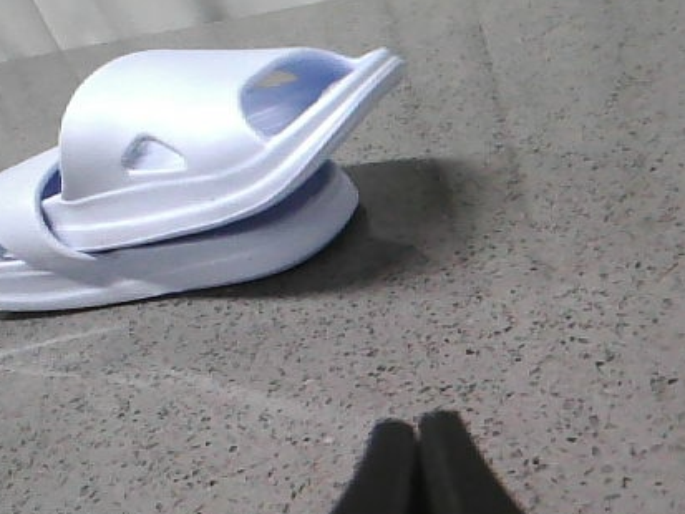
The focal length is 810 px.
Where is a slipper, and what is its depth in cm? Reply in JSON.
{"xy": [183, 141], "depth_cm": 29.6}
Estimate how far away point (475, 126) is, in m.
0.410
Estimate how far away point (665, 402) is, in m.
0.233
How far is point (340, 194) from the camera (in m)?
0.348
